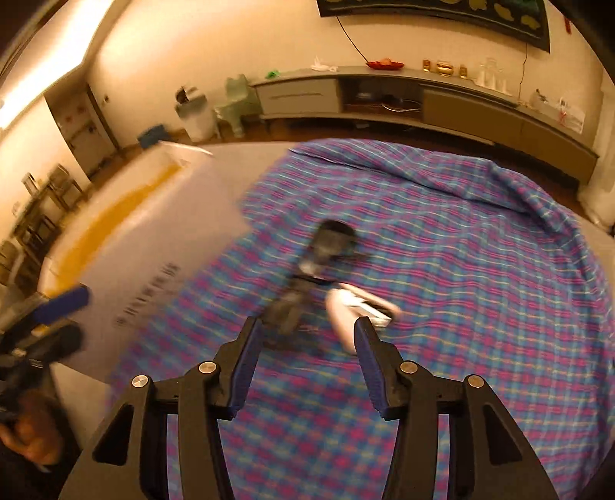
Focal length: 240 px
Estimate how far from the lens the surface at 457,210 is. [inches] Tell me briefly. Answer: About 9.9 in.
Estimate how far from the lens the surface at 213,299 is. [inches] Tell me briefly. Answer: About 9.6 in.
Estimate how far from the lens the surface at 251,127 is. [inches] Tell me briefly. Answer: About 73.0 in.
